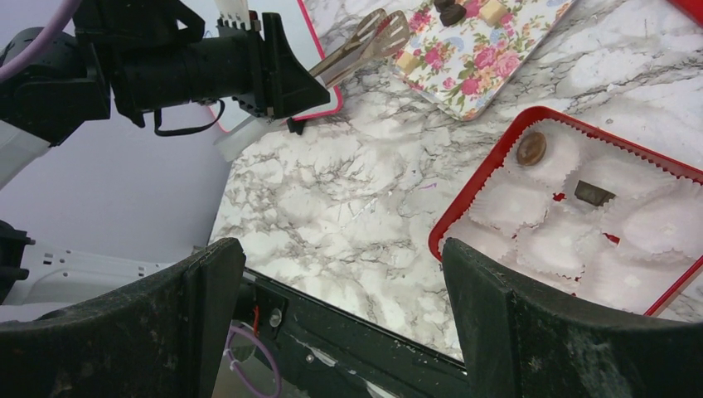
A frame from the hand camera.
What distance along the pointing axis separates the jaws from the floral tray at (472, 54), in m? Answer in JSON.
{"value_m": 0.37}

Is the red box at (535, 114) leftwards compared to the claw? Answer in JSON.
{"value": false}

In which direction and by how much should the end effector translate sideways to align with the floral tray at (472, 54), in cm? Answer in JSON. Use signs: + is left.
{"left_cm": -16}

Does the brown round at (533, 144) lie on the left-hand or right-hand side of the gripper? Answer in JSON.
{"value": "right"}

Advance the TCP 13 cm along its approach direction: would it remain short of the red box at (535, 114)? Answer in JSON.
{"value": true}

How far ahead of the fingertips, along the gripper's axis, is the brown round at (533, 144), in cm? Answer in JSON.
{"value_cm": 21}

